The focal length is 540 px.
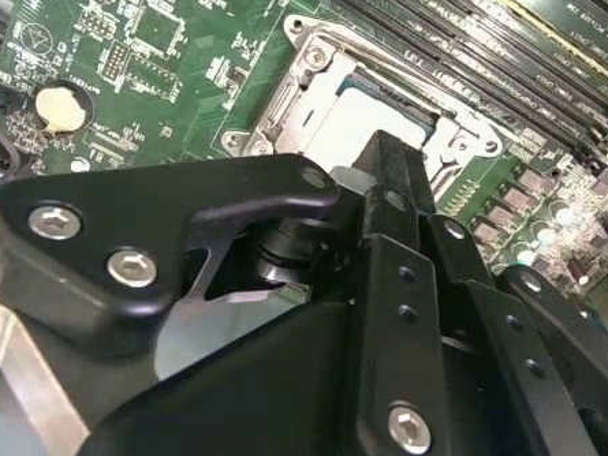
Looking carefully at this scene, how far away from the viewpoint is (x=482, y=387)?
3.29 inches

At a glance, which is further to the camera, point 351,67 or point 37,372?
point 351,67

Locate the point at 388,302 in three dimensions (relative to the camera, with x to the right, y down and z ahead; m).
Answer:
(0.013, 0.011, 0.083)

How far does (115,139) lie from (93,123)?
11 millimetres

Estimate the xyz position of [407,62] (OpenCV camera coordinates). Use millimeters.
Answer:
(41, -65, 206)

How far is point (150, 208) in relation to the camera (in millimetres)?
84

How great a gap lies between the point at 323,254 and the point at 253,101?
0.127 metres

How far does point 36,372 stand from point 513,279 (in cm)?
9.0

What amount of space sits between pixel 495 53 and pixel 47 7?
0.575 feet

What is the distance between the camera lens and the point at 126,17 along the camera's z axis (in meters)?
0.211

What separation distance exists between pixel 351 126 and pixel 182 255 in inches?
5.89

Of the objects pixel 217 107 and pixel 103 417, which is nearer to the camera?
pixel 103 417

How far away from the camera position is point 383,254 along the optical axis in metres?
0.094

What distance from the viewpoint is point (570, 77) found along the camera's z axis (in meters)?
0.202

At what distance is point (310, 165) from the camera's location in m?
0.116

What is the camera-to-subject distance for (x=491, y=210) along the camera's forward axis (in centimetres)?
23.4

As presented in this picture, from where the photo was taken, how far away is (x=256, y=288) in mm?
110

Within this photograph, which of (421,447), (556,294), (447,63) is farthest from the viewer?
(447,63)

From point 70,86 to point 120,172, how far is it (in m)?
0.161

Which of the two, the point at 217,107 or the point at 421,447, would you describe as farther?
the point at 217,107

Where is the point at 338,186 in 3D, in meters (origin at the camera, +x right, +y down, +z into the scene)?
(0.008, -0.009, 0.118)

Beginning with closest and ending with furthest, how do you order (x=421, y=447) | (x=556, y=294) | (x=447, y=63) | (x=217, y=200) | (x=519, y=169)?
(x=421, y=447)
(x=217, y=200)
(x=556, y=294)
(x=447, y=63)
(x=519, y=169)

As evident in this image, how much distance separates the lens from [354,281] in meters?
0.094
